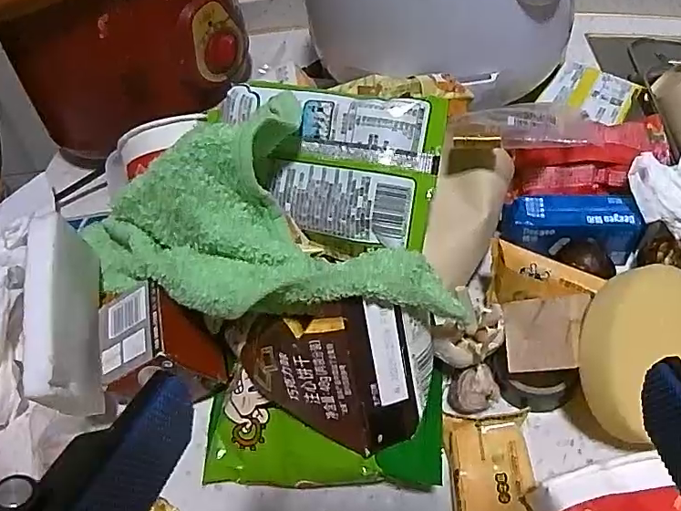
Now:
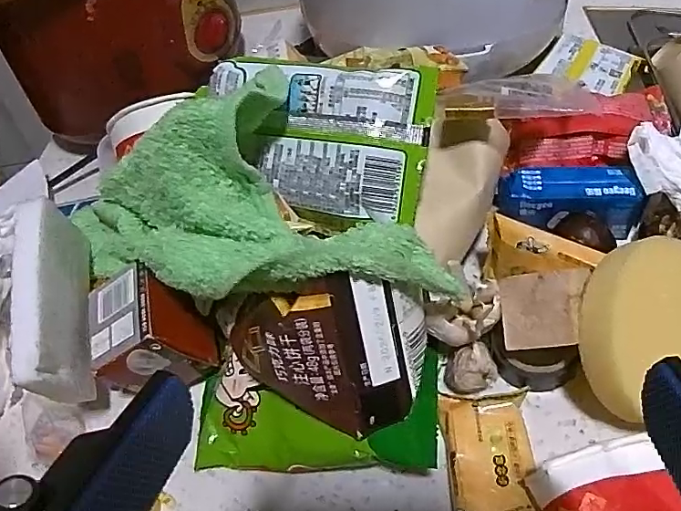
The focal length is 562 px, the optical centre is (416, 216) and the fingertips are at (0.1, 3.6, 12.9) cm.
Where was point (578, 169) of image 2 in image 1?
[579, 197]
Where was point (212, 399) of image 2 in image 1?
[221, 415]
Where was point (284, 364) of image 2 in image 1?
[296, 384]
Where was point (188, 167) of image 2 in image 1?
[203, 190]
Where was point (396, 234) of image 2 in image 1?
[406, 260]
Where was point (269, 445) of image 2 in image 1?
[277, 461]
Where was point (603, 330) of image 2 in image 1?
[602, 354]
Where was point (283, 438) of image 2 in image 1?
[290, 454]
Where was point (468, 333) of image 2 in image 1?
[472, 356]
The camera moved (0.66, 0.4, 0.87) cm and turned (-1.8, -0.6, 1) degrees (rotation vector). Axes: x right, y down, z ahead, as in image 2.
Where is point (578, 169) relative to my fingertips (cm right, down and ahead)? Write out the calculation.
In image 1: (579, 197)
Lens distortion: small
Without the rotation = (579, 197) rotated by (1.8, 0.6, -1) degrees = (585, 176)
Parallax in x = 585 - 578 = 7 px, too small to triangulate
Estimated depth: about 31.3 cm
Right of the camera: about 9.3 cm
Down from the camera: about -2.7 cm
From the fingertips = (right, down, depth) - fingertips = (9.3, -2.7, 31.3) - (0.1, 3.6, 12.9) = (9.2, -6.3, 18.4) cm
Would closing now pinch that exact spot? no
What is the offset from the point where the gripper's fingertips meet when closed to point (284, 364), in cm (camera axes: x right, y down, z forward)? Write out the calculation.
In image 1: (296, 384)
Lens distortion: small
Without the rotation = (296, 384) rotated by (1.8, 0.6, -1) degrees = (306, 367)
Parallax in x = 306 - 284 = 22 px
Pixels from centre = 306 - 416 = -110 px
Depth = (focal length * move right - pixels from centre * move ahead) / parallax = (562 * 0.66 - (-110) * 0.87) / 22 = (370.92 - (-95.7)) / 22 = 466.62 / 22 = 21.2 cm
Right of the camera: about -5.2 cm
Down from the camera: about 5.9 cm
From the fingertips = (right, down, depth) - fingertips = (-5.2, 5.9, 21.2) - (0.1, 3.6, 12.9) = (-5.3, 2.3, 8.3) cm
Would closing now pinch that exact spot? no
